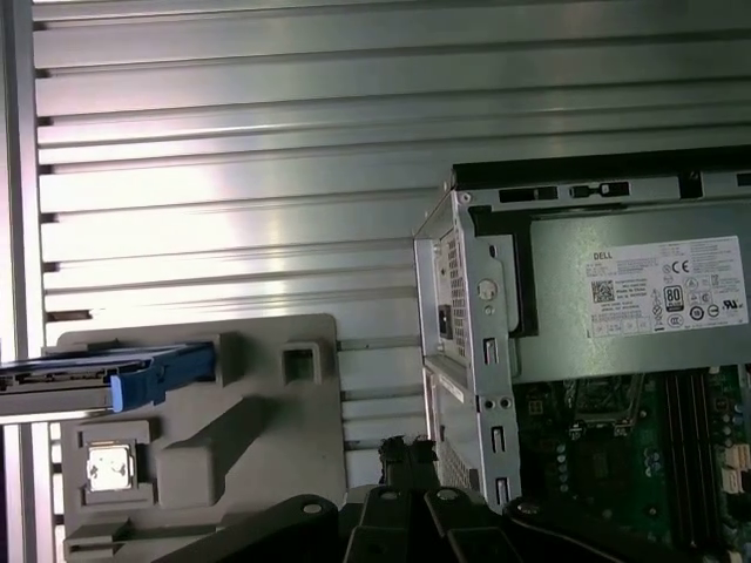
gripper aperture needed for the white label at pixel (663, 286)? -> roughly 4.2 cm
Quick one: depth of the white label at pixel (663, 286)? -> roughly 21.8 cm
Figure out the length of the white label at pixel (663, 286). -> roughly 7.6 cm
